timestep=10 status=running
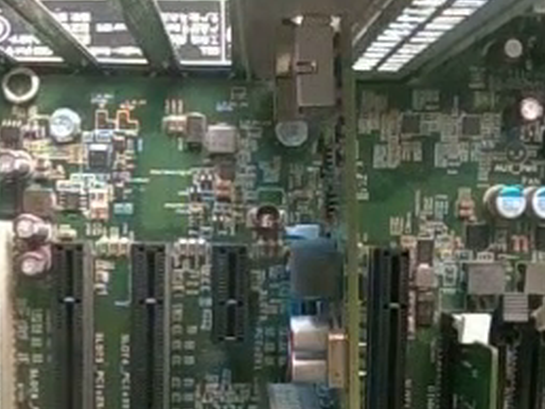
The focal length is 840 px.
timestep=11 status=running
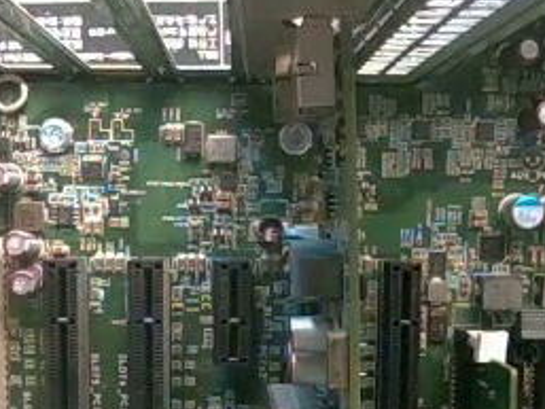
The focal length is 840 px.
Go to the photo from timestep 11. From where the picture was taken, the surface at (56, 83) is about 21 centimeters away.
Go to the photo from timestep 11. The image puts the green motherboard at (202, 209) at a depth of 21 centimeters.
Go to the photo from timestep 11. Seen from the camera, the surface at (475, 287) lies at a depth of 21 centimeters.
